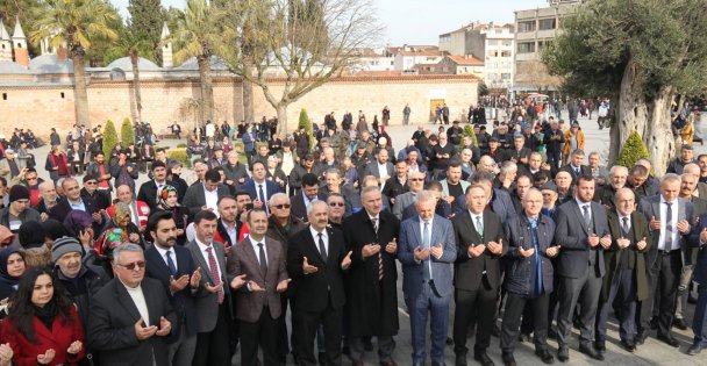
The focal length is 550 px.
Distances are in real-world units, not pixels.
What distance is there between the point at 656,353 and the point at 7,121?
34991 mm

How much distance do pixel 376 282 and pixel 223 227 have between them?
5.75ft

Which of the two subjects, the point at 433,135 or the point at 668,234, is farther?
the point at 433,135

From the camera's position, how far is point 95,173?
33.6ft

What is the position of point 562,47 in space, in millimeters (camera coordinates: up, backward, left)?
(3406, -13820, -5226)

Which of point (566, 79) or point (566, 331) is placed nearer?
point (566, 331)

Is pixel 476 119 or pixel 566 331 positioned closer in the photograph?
pixel 566 331

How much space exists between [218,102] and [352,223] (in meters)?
29.6

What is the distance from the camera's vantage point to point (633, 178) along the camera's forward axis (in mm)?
7684

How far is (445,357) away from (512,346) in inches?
27.7

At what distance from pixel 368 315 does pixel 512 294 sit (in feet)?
4.97

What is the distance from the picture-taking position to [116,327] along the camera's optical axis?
4004 millimetres

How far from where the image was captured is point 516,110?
28547 mm

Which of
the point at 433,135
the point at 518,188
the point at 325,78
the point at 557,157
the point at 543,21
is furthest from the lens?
the point at 543,21

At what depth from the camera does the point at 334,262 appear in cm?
539

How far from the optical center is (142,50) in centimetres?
4022

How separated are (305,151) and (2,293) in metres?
13.9

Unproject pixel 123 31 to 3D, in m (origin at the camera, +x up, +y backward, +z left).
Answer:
(10.82, -39.50, 16.43)

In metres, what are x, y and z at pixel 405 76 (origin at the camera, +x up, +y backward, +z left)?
(7.23, -37.31, -3.50)

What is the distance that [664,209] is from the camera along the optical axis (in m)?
6.24

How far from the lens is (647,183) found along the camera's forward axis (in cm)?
789

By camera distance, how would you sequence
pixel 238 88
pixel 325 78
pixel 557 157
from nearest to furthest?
pixel 557 157 → pixel 325 78 → pixel 238 88

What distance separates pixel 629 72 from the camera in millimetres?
12891
